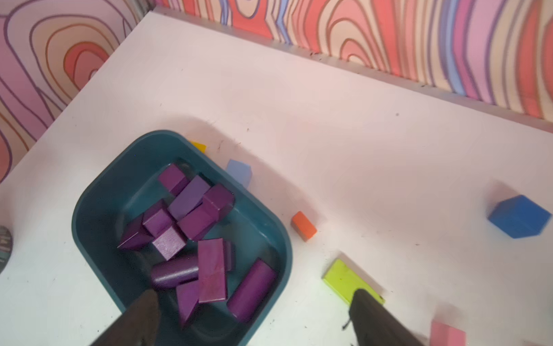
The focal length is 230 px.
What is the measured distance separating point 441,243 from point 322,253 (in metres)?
0.142

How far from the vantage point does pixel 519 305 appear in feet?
0.903

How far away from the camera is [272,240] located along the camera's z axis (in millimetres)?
291

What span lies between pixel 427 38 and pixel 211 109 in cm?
34.0

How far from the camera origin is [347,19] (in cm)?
37.8

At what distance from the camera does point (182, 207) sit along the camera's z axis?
29.7 centimetres

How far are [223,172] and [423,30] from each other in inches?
13.50

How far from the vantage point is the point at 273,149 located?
34.8 cm

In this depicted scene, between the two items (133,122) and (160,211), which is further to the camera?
(133,122)

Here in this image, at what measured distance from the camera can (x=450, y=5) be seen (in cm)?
31.8

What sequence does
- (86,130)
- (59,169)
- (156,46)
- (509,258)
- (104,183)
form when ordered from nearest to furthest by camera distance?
(104,183)
(509,258)
(59,169)
(86,130)
(156,46)

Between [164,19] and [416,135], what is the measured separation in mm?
519

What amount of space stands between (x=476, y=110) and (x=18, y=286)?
690mm

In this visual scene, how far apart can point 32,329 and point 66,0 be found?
503 mm

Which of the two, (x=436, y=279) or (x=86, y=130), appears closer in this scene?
(x=436, y=279)

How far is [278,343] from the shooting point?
25.8cm

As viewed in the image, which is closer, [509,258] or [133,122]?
[509,258]

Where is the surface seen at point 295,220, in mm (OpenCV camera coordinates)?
(21, 53, 279)

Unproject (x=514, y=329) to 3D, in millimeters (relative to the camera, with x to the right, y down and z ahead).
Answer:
(246, 153, 267)

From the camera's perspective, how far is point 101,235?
0.884ft

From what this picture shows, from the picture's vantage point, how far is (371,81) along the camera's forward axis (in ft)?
1.287

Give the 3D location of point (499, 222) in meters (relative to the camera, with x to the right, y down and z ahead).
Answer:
(0.259, 0.054, 0.298)

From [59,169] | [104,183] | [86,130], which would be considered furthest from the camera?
[86,130]
